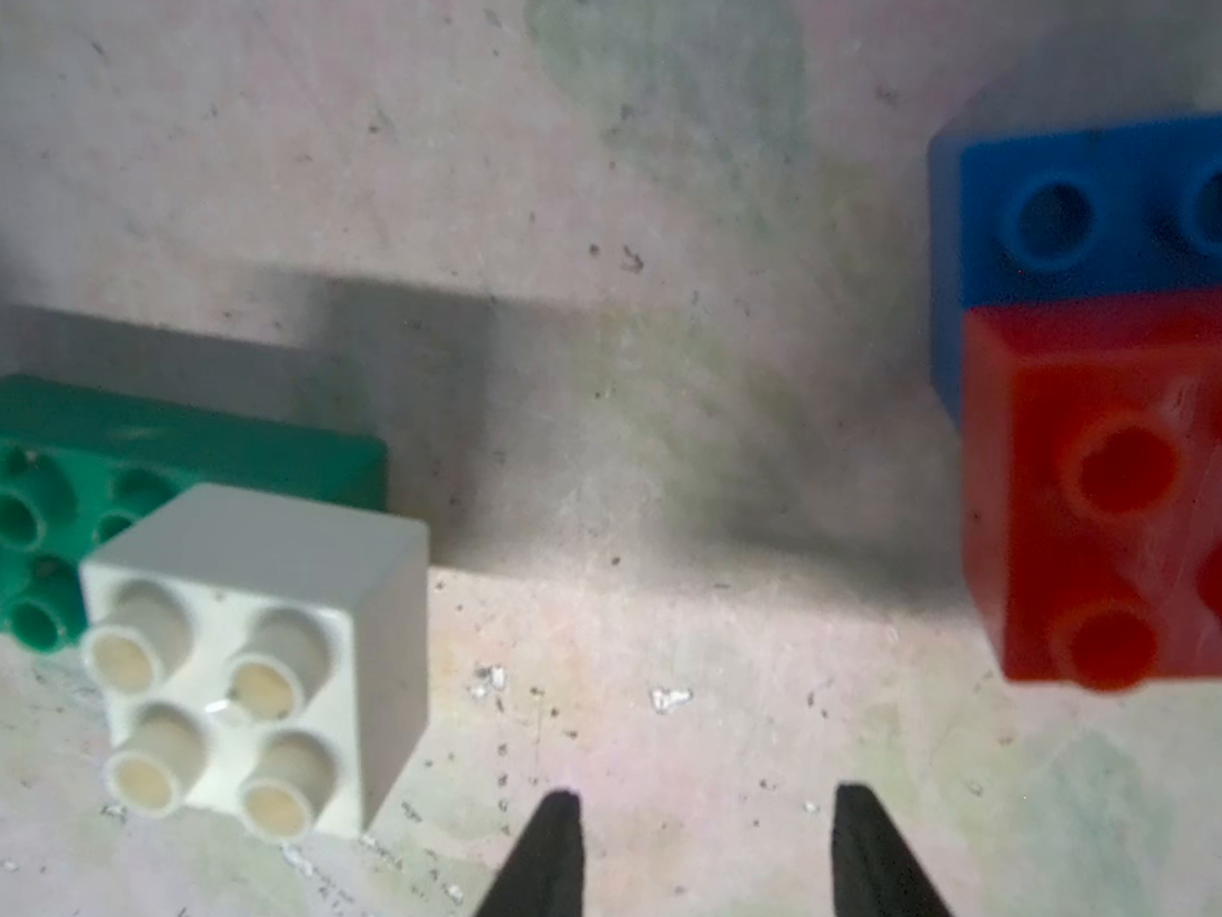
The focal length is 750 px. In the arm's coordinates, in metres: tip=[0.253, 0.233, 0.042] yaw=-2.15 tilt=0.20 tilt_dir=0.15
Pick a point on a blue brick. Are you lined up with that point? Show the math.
Blue brick: at (1115, 207)
Where the gripper would land: (712, 655)
Gap right in the picture ≈ 0.041 m
Gap up in the picture ≈ 0.070 m
Picture right, in the arm's axes = (cos(yaw), sin(yaw)) = (cos(-2.15), sin(-2.15)) = (-0.547, -0.837)
Picture up, in the arm's axes = (-sin(yaw), cos(yaw)) = (0.837, -0.547)
Move = gap right × picture right + gap up × picture up = 0.041 × (-0.547, -0.837) + 0.070 × (0.837, -0.547) = (0.036, -0.073) m
Goal = tip + move = (0.253, 0.233) + (0.036, -0.073) = (0.289, 0.160) m
Distance to move = √(0.036² + (-0.073)²) = 0.081 m
Lined up (within 0.02 m)? 0.081 ≥ 0.02, so no
